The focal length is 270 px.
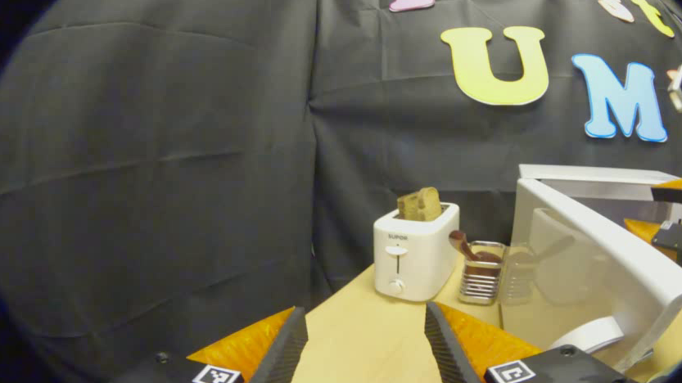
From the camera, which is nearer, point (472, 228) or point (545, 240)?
point (545, 240)

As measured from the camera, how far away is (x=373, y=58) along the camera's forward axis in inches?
31.44

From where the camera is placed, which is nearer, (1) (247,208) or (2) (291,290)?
(1) (247,208)

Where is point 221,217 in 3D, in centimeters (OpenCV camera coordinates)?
(-31.6, 7.6, 63.6)

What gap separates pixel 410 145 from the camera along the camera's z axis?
78.1cm

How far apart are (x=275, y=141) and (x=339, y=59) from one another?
428mm

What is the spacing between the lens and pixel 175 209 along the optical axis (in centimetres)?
53.8

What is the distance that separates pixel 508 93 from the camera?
0.611 m

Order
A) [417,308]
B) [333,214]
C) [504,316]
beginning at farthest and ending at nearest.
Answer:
[333,214] → [417,308] → [504,316]

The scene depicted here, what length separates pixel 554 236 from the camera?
0.634 ft

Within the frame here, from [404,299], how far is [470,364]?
43.2 cm

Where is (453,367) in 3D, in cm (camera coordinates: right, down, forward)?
(4.2, 7.9, 7.3)

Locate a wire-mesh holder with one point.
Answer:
(482, 272)

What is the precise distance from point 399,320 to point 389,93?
0.731 metres

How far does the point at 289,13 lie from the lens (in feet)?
2.508

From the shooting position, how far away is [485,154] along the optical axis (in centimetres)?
67.7

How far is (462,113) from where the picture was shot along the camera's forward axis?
689 millimetres

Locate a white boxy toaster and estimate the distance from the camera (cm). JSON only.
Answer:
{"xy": [413, 253], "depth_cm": 43.7}

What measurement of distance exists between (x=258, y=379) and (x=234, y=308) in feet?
2.320
